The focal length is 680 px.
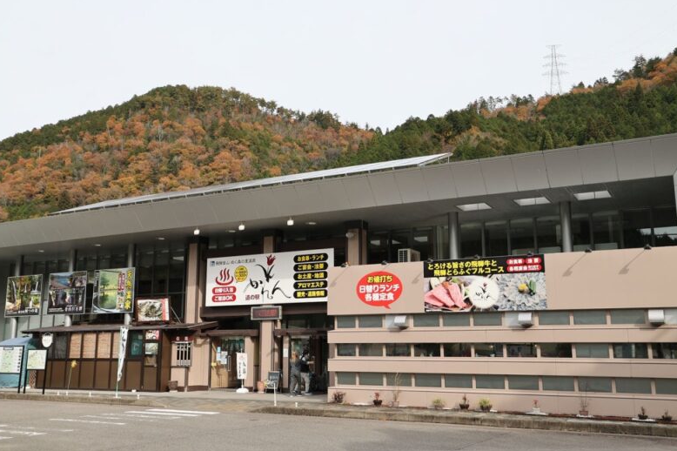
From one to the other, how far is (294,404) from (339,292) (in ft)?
14.2

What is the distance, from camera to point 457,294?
2293 centimetres

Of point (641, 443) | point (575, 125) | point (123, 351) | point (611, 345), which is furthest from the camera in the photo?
point (575, 125)

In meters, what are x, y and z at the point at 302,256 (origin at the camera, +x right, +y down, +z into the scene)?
(-1.58, 1.34, 29.45)

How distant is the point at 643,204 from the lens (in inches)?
1014

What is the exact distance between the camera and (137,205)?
30687mm

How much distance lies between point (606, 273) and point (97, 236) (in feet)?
78.2

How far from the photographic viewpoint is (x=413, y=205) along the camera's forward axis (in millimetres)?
25874

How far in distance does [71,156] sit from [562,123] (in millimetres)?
54549

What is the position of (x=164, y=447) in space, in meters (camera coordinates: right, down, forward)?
(-3.55, 4.50, 13.71)

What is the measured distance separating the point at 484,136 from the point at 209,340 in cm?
4628

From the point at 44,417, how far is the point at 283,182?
1396cm

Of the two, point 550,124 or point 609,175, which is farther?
point 550,124

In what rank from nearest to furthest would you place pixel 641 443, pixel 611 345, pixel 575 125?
pixel 641 443 → pixel 611 345 → pixel 575 125

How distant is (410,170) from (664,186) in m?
8.53

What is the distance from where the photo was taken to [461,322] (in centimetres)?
2277

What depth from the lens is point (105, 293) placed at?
34502 mm

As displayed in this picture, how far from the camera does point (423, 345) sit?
2330cm

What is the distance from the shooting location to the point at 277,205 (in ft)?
91.2

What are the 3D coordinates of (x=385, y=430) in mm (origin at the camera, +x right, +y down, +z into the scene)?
(1172, 5191, 17334)

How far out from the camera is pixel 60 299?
3687cm

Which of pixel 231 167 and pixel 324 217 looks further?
pixel 231 167

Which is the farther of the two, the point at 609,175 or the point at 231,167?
the point at 231,167
